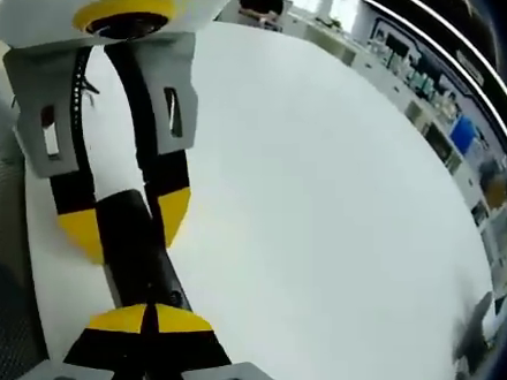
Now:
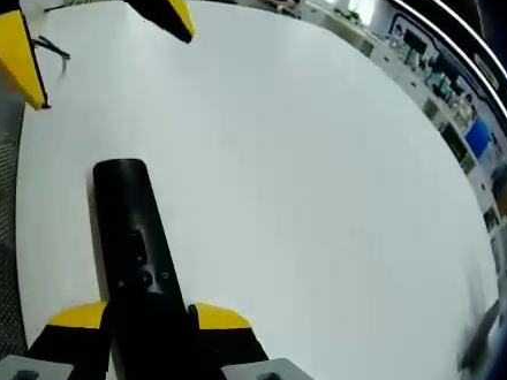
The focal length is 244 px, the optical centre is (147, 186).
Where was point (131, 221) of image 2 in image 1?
[141, 248]
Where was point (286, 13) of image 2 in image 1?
[269, 26]
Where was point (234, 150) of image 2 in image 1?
[226, 175]
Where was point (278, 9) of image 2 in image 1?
[261, 23]
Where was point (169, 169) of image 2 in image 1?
hidden
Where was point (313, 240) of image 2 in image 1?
[302, 253]
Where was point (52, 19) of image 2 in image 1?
hidden
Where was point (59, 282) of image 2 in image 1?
[75, 306]
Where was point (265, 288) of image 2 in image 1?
[260, 299]
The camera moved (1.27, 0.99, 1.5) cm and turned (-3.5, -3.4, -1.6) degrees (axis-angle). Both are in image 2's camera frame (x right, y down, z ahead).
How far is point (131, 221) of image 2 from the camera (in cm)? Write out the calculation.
In image 1: (141, 248)
Lens distortion: small
With the camera's turn undone = (141, 248) rotated by (3.5, 3.4, 1.6) degrees = (154, 232)
Shift in x = 154 - 131 = 23 px
Pixels from centre = 154 - 147 = 7 px
Depth = (focal length · move right - pixels from centre · move ahead) / shift = (244 · 1.27 - 7 · 1.5) / 23 = (309.88 - 10.5) / 23 = 299.38 / 23 = 13.0 cm
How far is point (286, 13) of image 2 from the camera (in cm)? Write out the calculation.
In image 1: (269, 26)
Lens distortion: too large to triangulate
Estimated depth ≈ 139.0 cm
